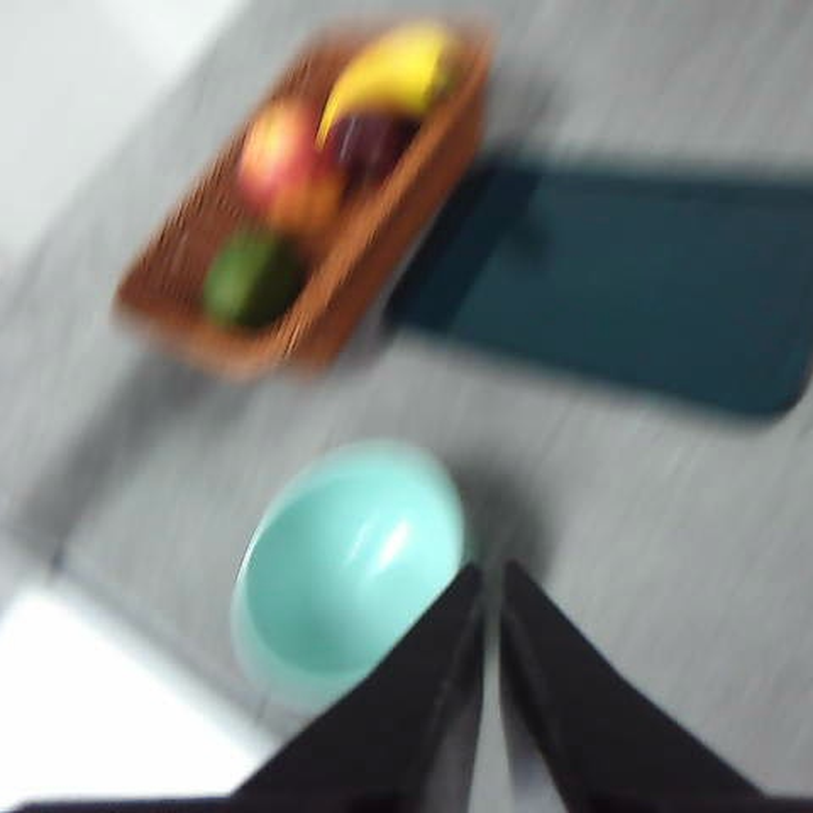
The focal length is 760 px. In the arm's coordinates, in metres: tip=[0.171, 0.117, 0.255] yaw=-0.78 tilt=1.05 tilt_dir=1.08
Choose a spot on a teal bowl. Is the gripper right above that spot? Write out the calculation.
Teal bowl: at (356, 546)
Spot straight below the gripper: (744, 796)
Error right in the image ≈ -0.180 m
Error up in the image ≈ 0.128 m
Image right, in the arm's axes = (cos(yaw), sin(yaw)) = (cos(-0.78), sin(-0.78)) = (0.711, -0.703)
Image up, in the arm's axes = (-sin(yaw), cos(yaw)) = (0.703, 0.711)
Move = error right × image right + error up × image up = -0.180 × (0.711, -0.703) + 0.128 × (0.703, 0.711) = (-0.038, 0.218) m
Goal = tip + move = (0.171, 0.117) + (-0.038, 0.218) = (0.133, 0.335) m
Length of the move = √((-0.038)² + 0.218²) = 0.221 m
Lined up (within 0.02 m)? 0.221 ≥ 0.02, so no
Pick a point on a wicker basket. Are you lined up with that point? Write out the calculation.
Wicker basket: at (356, 258)
Spot straight below the gripper: (744, 796)
Error right in the image ≈ -0.166 m
Error up in the image ≈ 0.292 m
Image right, in the arm's axes = (cos(yaw), sin(yaw)) = (cos(-0.78), sin(-0.78)) = (0.711, -0.703)
Image up, in the arm's axes = (-sin(yaw), cos(yaw)) = (0.703, 0.711)
Move = error right × image right + error up × image up = -0.166 × (0.711, -0.703) + 0.292 × (0.703, 0.711) = (0.087, 0.324) m
Goal = tip + move = (0.171, 0.117) + (0.087, 0.324) = (0.258, 0.441) m
Length of the move = √(0.087² + 0.324²) = 0.335 m
Lined up (within 0.02 m)? 0.335 ≥ 0.02, so no
